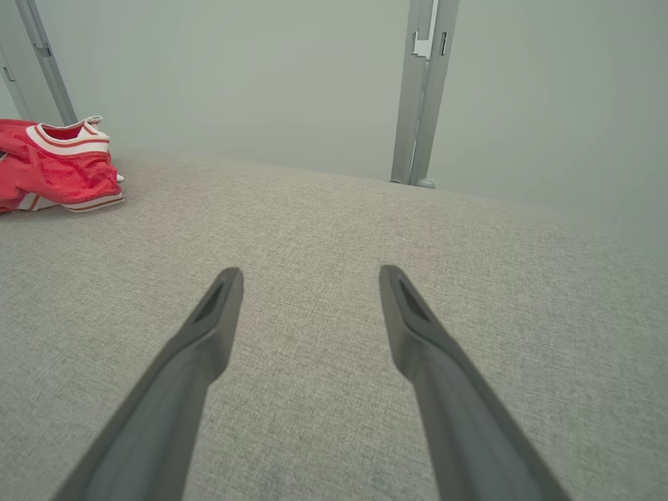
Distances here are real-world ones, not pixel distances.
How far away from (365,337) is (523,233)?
20.3cm

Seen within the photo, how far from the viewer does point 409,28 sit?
58.6cm

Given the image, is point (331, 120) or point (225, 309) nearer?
point (225, 309)

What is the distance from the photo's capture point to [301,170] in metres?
0.467

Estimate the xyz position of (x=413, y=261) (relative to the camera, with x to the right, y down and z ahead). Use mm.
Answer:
(63, 9, 281)

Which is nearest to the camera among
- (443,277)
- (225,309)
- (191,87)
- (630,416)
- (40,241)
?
(225,309)

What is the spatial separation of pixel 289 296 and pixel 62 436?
0.153 m

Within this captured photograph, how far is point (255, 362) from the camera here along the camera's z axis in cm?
20.1

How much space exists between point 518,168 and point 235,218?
1.839 ft

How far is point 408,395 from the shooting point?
0.188 metres

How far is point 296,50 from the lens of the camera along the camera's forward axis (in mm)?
658

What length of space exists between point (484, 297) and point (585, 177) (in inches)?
20.89

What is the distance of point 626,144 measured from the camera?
0.584m

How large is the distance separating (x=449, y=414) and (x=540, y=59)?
26.31 inches

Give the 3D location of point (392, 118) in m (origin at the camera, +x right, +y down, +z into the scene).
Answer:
(0.112, -0.255, 0.674)

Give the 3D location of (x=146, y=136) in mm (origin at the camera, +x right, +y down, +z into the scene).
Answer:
(-524, -321, 901)

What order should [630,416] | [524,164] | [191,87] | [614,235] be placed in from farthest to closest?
[191,87], [524,164], [614,235], [630,416]

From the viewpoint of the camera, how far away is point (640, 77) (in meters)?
0.531

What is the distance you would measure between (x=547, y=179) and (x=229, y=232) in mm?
604

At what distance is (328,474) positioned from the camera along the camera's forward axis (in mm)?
158

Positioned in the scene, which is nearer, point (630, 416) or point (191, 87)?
point (630, 416)

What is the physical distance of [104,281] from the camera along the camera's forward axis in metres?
0.254
